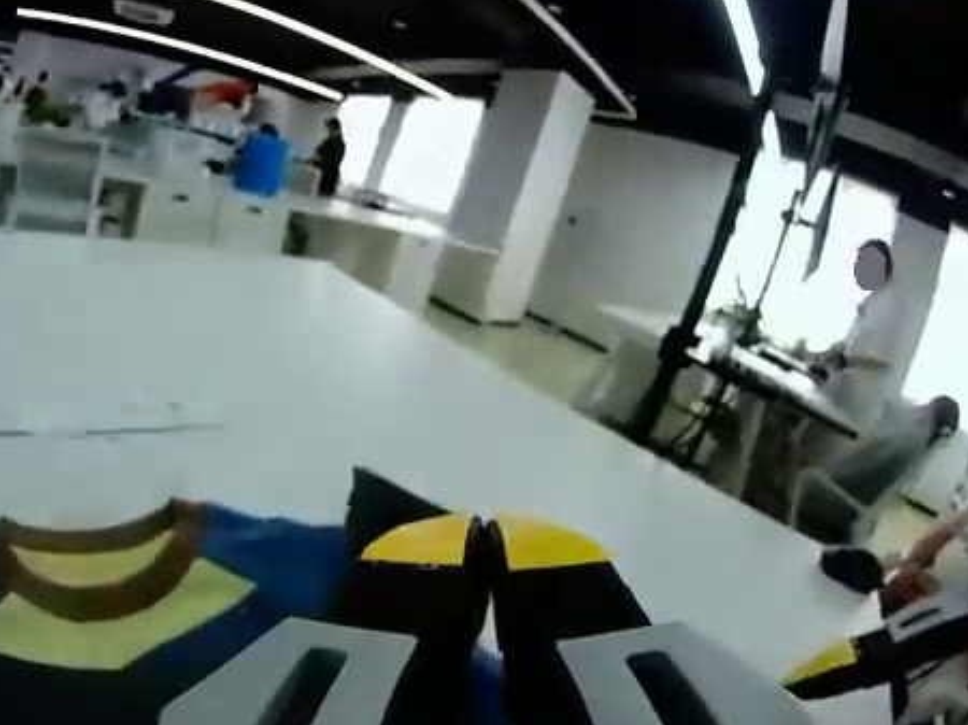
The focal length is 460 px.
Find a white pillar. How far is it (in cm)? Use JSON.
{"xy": [534, 128], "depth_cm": 407.2}
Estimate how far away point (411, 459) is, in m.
0.373
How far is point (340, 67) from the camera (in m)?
5.548
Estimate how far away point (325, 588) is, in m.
0.204
